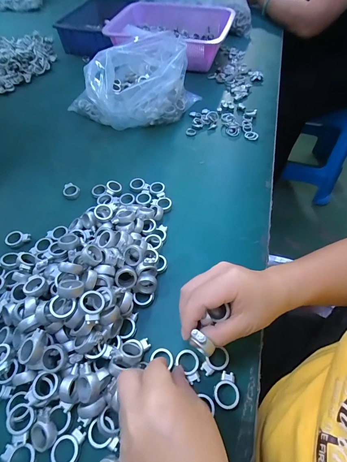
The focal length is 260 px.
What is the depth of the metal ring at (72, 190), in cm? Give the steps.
Endpoints: (62, 191), (80, 191)
True size ≈ 3.0 cm
Apparent size = 80 - 62 = 18 px
Distance from the camera = focal length × true size / apparent size = 260 × 3.0 / 18 = 43.3 cm
